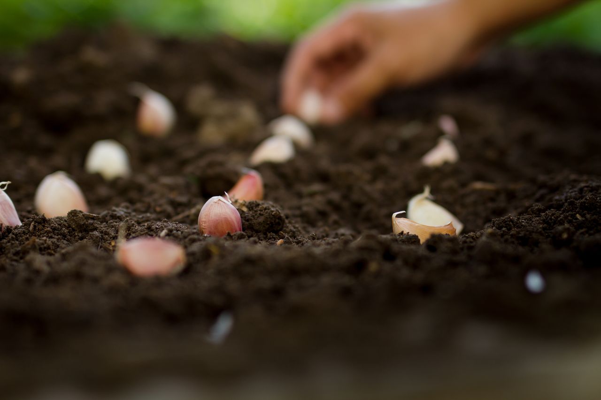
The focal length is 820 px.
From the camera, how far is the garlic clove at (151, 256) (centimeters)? ~34 centimeters
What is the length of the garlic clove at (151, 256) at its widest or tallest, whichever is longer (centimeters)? ~3 centimeters
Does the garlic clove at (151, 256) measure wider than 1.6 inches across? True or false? false
